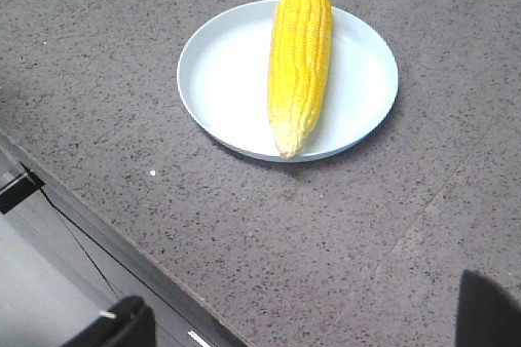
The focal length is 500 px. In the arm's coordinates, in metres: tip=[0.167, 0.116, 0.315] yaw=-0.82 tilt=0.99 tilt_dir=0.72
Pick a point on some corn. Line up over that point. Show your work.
Corn: at (300, 63)
Going straight down, the gripper lands: below the picture
Offset right in the picture ≈ 0.002 m
Offset up in the picture ≈ 0.263 m
Picture right, in the arm's axes = (cos(yaw), sin(yaw)) = (cos(-0.82), sin(-0.82)) = (0.682, -0.731)
Picture up, in the arm's axes = (-sin(yaw), cos(yaw)) = (0.731, 0.682)
Move = offset right × picture right + offset up × picture up = 0.002 × (0.682, -0.731) + 0.263 × (0.731, 0.682) = (0.194, 0.178) m
New position = tip + move = (0.167, 0.116) + (0.194, 0.178) = (0.361, 0.294) m
Length of the move = √(0.194² + 0.178²) = 0.263 m
Lined up already (within 0.02 m)? 0.263 ≥ 0.02, so no
